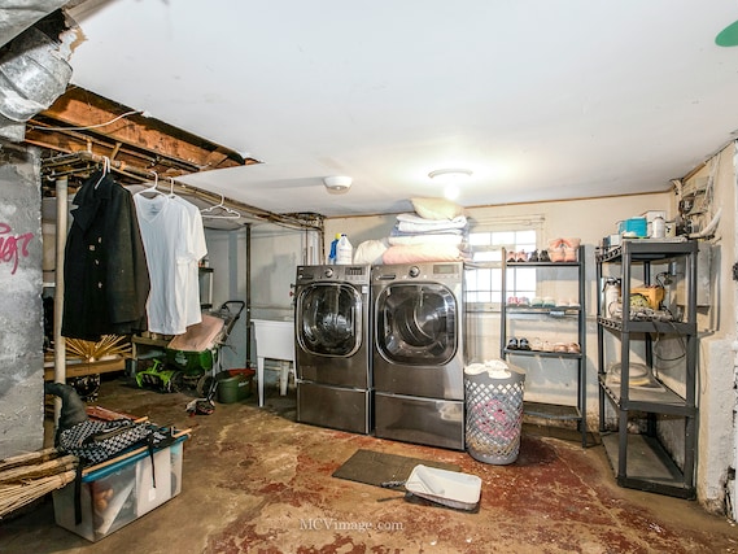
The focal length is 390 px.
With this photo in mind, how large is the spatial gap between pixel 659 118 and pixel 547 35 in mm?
1109

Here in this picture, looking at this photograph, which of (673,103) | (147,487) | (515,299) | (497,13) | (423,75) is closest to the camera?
(497,13)

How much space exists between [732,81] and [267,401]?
14.7ft

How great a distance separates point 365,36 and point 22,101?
45.0 inches

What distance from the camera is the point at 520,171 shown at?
2914mm

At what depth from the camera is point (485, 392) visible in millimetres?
2991

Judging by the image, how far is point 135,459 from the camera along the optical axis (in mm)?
2136

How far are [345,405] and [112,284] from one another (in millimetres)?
2289

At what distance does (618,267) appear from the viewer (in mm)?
3649

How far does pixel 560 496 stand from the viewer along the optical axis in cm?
257

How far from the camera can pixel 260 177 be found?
3.02 m

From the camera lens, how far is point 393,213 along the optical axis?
15.0ft

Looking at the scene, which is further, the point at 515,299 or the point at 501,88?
the point at 515,299

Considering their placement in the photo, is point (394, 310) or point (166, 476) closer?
point (166, 476)

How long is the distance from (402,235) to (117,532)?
9.69 feet

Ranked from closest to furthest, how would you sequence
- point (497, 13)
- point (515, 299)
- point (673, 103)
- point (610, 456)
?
point (497, 13) → point (673, 103) → point (610, 456) → point (515, 299)

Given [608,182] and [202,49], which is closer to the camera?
[202,49]

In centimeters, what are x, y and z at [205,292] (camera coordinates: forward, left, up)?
(556, 241, -23)

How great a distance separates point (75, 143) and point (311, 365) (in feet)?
8.28

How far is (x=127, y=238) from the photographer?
201cm

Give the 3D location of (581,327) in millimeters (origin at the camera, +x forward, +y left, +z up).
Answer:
(3475, -1858, -444)

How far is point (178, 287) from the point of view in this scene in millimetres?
2402

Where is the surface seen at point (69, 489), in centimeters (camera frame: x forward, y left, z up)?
(203, 164, -116)
